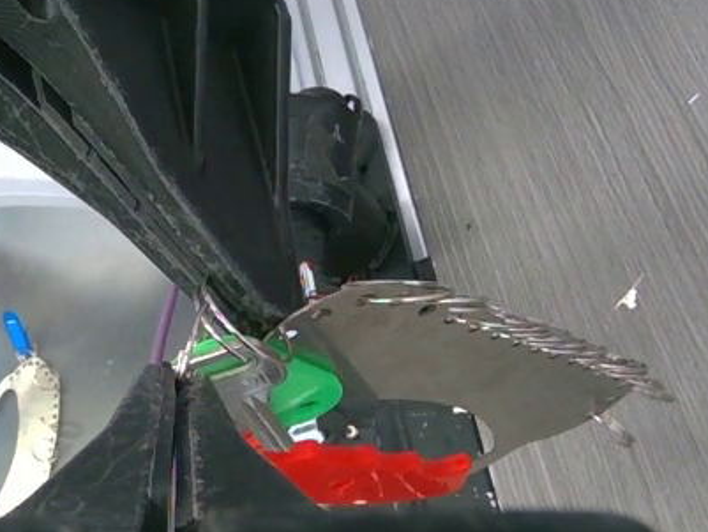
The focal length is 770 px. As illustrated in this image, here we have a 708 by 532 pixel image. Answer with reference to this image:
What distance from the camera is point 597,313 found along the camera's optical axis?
46.0 cm

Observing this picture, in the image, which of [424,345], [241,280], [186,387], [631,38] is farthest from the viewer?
[631,38]

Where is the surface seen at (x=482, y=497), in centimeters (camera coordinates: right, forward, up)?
(7.0, 45.1, -13.1)

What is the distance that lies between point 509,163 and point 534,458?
0.186 m

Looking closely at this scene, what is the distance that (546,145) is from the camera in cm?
51.1

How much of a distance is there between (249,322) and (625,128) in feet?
1.281

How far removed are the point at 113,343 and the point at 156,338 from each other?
4.7cm

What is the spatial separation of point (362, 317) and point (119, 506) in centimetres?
9.3

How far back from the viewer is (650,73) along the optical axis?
1.632 ft

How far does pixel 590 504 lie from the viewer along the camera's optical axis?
1.398 feet

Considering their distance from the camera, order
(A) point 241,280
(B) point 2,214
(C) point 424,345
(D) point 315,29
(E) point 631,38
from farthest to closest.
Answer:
(B) point 2,214 > (D) point 315,29 > (E) point 631,38 > (C) point 424,345 > (A) point 241,280

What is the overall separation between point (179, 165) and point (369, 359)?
0.199 ft

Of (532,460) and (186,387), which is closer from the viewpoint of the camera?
(186,387)

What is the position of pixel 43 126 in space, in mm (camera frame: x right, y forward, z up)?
(-64, 149, 29)

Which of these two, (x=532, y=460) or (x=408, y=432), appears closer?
(x=532, y=460)

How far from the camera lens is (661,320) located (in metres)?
0.444

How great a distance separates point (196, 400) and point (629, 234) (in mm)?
393

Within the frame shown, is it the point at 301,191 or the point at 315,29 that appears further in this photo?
the point at 315,29

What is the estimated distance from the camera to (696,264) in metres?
0.448

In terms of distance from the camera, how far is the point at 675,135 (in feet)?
1.567

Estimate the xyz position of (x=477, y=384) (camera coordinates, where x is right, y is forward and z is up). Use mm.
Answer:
(28, 191, -28)

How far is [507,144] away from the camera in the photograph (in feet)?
1.722

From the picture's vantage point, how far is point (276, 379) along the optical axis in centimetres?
16.4
